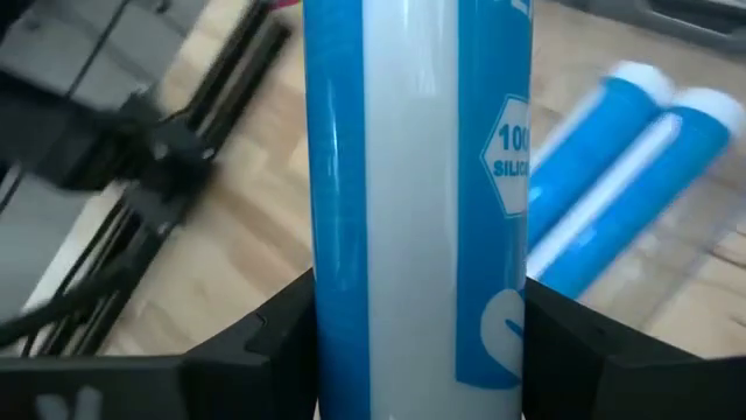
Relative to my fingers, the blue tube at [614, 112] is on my right.
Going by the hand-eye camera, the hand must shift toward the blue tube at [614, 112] up.
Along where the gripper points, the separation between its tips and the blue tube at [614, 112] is seven inches.
